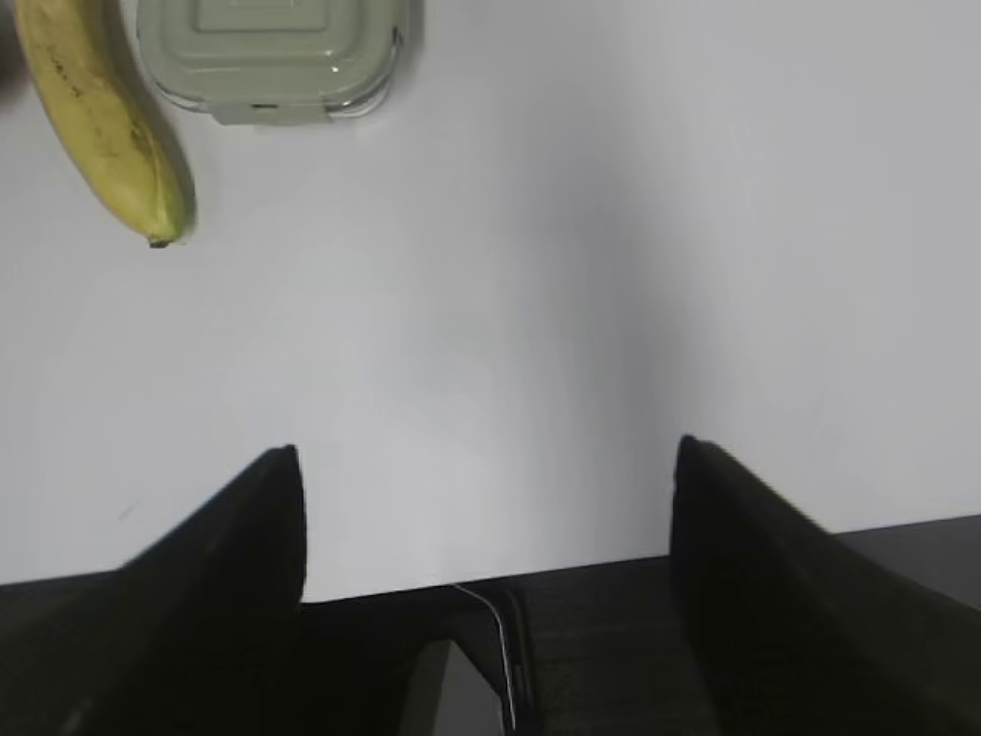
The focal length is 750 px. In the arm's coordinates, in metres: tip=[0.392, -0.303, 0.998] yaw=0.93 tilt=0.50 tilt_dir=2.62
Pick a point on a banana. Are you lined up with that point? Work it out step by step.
Banana: at (100, 115)
Where the gripper would land: (508, 430)
Offset right in the image ≈ -0.171 m
Offset up in the image ≈ 0.136 m
Image right, in the arm's axes = (cos(yaw), sin(yaw)) = (cos(0.93), sin(0.93)) = (0.598, 0.802)
Image up, in the arm's axes = (-sin(yaw), cos(yaw)) = (-0.802, 0.598)
Move = offset right * image right + offset up * image up = -0.171 * (0.598, 0.802) + 0.136 * (-0.802, 0.598) = (-0.211, -0.056) m
Target = tip + move = (0.392, -0.303) + (-0.211, -0.056) = (0.181, -0.359) m
Length of the move = sqrt((-0.211)^2 + (-0.056)^2) = 0.218 m
Lined up (within 0.02 m)? 0.218 >= 0.02, so no
